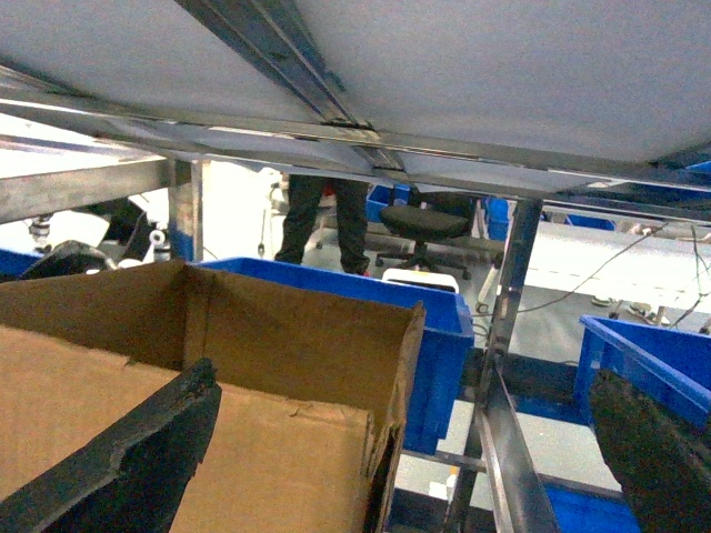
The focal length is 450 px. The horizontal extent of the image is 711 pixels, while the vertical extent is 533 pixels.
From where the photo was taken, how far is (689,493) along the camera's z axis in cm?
7.0

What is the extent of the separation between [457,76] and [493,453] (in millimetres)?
625

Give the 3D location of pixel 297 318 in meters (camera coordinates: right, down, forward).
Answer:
(-0.080, 0.054, 0.546)

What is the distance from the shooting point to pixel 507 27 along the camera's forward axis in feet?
0.41

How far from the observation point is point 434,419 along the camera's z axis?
586mm

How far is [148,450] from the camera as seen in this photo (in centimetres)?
7.3

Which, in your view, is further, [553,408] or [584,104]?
[553,408]

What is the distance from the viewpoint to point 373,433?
0.711 feet

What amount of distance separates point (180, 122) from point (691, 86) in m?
0.33

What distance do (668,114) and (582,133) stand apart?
5.0cm

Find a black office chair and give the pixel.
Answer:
(428, 225)

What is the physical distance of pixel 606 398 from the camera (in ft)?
0.30

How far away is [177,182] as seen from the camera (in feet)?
2.85

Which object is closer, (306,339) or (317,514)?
(317,514)

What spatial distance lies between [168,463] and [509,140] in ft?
0.82

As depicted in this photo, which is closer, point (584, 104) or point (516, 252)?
point (584, 104)

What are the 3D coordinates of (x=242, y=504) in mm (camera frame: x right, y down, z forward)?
(-61, 119, 227)

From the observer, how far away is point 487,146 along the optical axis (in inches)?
11.02
